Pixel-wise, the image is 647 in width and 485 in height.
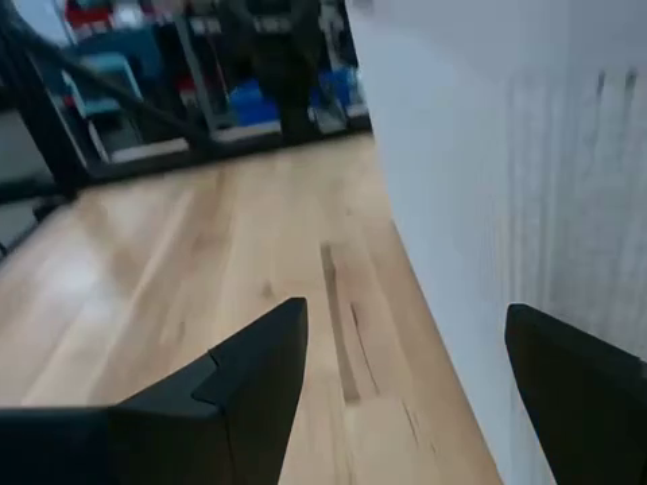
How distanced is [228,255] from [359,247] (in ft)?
0.44

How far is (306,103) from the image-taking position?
2.272 ft

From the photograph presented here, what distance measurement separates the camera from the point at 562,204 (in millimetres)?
90

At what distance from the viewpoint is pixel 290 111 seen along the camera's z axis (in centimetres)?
69.6

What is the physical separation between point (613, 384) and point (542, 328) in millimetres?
23

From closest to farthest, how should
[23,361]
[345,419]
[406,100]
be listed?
[406,100]
[345,419]
[23,361]

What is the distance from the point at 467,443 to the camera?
0.738 ft

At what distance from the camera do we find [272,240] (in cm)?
46.6

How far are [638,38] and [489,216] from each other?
52 millimetres

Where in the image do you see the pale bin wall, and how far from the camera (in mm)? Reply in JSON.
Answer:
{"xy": [609, 202], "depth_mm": 88}

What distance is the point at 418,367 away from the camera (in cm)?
27.7

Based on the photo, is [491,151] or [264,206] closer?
[491,151]

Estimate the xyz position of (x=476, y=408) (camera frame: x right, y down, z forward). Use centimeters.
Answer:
(7.9, 8.6, 21.8)

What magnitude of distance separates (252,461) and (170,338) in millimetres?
308

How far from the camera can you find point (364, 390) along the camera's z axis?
0.27 metres

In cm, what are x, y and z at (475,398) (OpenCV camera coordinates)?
(7.7, 7.9, 21.2)

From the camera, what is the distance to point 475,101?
106 millimetres

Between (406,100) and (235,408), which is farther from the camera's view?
(406,100)
